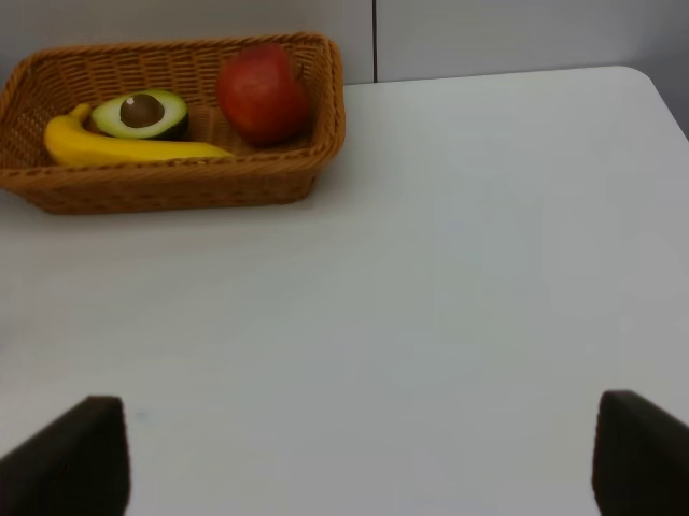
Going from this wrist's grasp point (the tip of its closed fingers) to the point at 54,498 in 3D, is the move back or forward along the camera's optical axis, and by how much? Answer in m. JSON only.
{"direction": "back", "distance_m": 0.029}

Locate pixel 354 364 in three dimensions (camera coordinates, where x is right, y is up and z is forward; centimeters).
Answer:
(0.8, -6.9, 43.1)

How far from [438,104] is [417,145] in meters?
0.069

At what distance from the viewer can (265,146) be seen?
575 mm

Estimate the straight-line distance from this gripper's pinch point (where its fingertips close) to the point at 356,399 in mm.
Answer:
299

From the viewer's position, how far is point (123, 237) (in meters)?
0.528

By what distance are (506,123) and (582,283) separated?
20.2cm

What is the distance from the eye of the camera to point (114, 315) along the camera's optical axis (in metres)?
0.472

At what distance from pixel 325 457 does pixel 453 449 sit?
0.250 ft

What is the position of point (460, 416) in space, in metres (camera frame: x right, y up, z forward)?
(0.072, -0.095, 0.401)

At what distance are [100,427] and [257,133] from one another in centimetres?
46.9

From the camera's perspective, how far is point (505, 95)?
64.0cm

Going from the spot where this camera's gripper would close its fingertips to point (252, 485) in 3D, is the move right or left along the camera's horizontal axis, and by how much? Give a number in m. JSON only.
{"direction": "left", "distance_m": 0.057}

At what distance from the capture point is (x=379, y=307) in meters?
0.464

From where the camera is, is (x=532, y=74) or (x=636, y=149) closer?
(x=636, y=149)

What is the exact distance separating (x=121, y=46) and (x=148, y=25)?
0.032m

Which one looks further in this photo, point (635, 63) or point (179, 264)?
point (635, 63)

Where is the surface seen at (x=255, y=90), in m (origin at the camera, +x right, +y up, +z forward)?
(-0.071, 0.140, 0.531)

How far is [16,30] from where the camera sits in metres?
0.607

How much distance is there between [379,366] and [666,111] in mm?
391

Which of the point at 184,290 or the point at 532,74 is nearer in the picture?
the point at 184,290

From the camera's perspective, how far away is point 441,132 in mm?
604

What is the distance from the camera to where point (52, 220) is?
0.545m

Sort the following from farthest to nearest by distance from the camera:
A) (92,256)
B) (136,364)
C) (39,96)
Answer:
(39,96) > (92,256) > (136,364)

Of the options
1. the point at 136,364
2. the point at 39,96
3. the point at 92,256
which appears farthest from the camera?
the point at 39,96

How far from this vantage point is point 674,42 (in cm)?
64.6

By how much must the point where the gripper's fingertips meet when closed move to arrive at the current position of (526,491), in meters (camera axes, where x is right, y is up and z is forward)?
(0.099, -0.099, 0.248)
